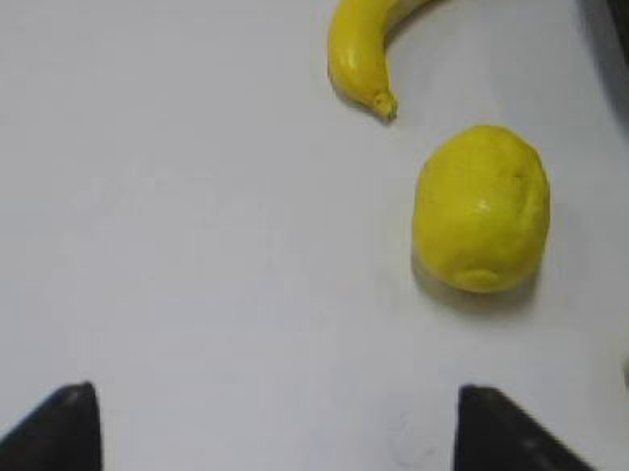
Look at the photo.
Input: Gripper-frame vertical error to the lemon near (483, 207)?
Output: down 1.8 in
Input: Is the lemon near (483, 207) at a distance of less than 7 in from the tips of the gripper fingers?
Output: no
